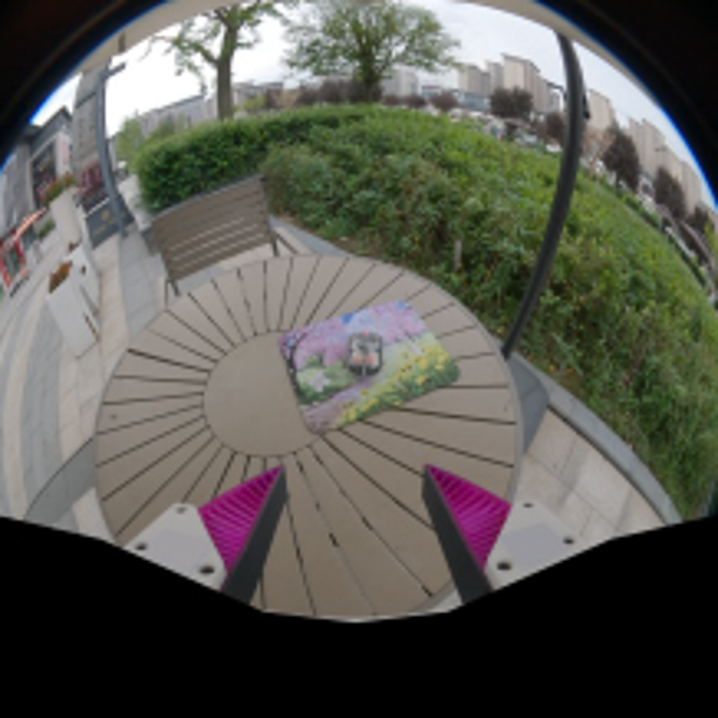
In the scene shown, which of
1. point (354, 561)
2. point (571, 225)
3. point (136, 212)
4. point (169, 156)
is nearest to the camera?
point (354, 561)

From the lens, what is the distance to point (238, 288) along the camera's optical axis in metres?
0.647

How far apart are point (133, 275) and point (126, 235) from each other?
71.46 inches

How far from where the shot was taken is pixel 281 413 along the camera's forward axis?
1.439ft

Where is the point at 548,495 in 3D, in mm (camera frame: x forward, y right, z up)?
(1017, 896, -642)

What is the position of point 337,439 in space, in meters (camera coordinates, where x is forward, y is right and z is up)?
(0.411, -0.031, -0.118)

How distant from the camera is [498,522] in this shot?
0.290 feet

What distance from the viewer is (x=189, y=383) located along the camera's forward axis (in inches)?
18.41

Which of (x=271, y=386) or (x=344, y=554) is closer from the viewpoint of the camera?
(x=344, y=554)

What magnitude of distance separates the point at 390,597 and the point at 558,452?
1331 mm

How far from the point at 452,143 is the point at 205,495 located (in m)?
3.048

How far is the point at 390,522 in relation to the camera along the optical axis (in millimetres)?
333

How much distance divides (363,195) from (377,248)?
0.476 m

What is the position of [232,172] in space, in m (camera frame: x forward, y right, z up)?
(2.707, -1.539, 2.278)

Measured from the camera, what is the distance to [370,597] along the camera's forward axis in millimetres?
264

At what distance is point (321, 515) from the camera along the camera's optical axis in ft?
1.126

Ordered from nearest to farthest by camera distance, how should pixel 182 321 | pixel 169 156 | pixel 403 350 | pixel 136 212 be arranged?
pixel 403 350 < pixel 182 321 < pixel 169 156 < pixel 136 212

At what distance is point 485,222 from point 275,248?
1187 mm

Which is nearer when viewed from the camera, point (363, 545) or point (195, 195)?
point (363, 545)

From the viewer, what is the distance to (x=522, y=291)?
143.0cm

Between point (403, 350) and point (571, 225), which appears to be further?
point (571, 225)

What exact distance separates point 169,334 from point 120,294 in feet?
8.004

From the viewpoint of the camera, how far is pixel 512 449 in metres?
0.387
